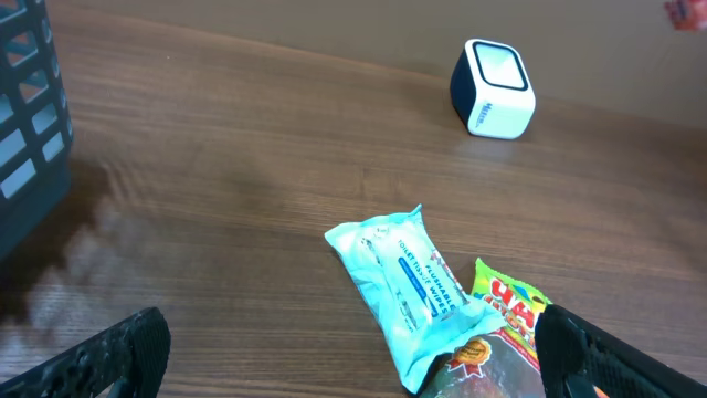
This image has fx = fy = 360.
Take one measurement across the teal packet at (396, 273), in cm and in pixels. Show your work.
Actual size ≈ 11.1 cm
Endpoints: (359, 222), (452, 351)
Size in pixels = √((452 - 359)² + (351 - 222)²) = 159 px
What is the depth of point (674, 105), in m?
0.663
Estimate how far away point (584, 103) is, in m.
0.655
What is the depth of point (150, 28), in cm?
51.9
